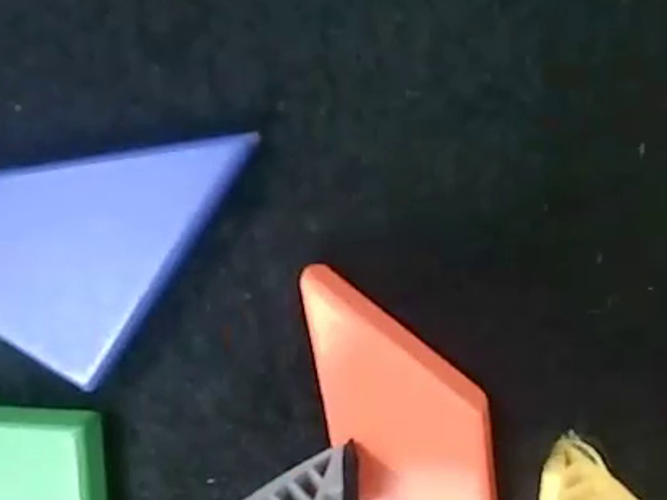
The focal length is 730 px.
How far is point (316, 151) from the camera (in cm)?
10.8
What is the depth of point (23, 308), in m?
0.109
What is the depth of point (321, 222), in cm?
11.1
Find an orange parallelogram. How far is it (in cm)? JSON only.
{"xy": [413, 415], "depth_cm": 11.7}
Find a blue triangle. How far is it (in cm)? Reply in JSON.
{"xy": [54, 254], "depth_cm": 10.7}
